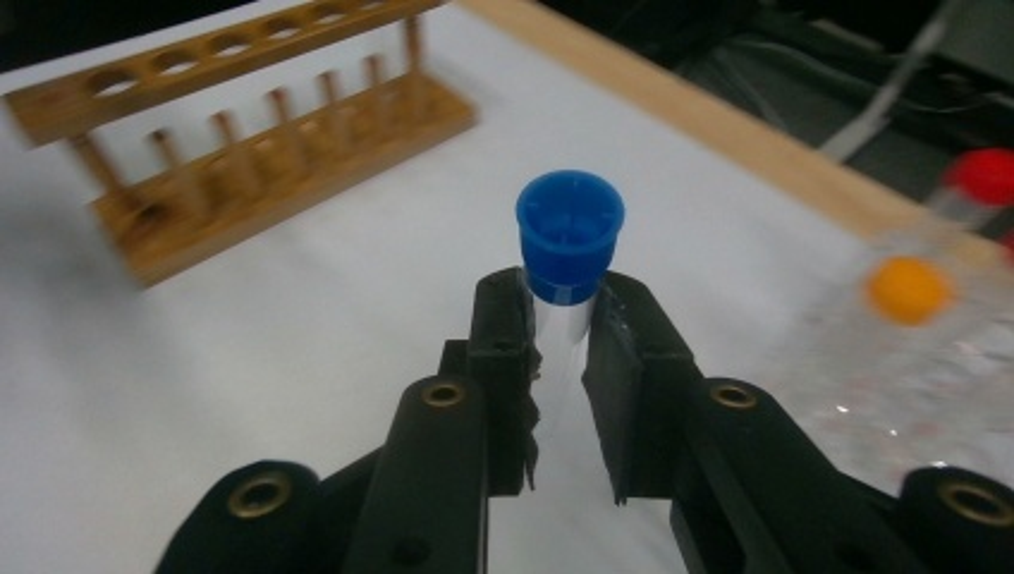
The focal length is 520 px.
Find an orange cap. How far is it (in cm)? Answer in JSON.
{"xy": [909, 292], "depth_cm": 15.6}
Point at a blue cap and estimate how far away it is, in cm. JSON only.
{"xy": [567, 202], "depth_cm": 7.1}
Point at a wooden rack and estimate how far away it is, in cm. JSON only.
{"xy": [178, 216], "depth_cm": 29.5}
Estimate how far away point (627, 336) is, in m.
0.08
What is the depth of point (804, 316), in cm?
29.7
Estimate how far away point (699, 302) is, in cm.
30.0
